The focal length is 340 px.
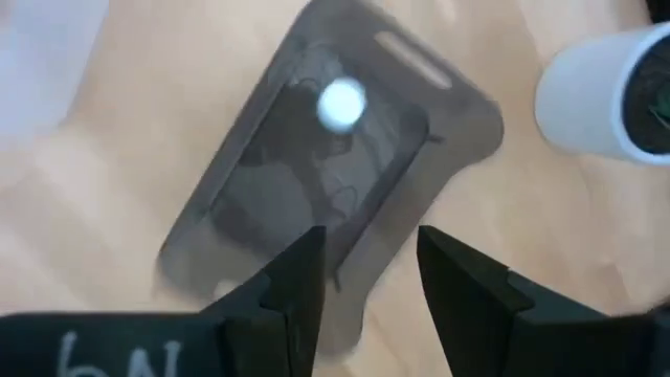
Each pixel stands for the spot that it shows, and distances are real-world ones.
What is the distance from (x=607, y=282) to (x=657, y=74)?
235 mm

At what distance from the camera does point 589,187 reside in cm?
33.7

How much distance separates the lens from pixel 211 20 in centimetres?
24.6

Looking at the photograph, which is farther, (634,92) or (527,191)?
(527,191)

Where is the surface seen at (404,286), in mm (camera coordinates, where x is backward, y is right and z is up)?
(-326, 68, -94)

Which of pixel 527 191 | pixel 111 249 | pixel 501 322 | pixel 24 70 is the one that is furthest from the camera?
pixel 527 191

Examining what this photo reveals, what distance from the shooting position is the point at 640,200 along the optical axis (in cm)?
35.2

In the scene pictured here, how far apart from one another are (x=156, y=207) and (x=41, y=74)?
12.0cm

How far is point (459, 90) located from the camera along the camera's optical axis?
29.1 centimetres

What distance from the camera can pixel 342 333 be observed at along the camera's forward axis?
0.33 meters

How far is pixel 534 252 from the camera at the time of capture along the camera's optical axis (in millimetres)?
344

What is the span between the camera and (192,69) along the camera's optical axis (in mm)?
251

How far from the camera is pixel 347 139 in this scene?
0.28 m

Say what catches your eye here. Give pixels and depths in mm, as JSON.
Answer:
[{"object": "plant pot", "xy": [601, 89], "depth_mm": 249}]

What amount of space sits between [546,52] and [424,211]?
17.6cm

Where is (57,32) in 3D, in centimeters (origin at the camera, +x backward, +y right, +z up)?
(-23.2, -19.2, 10.8)

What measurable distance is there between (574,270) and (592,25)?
0.24 m

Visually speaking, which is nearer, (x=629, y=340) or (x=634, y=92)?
(x=629, y=340)
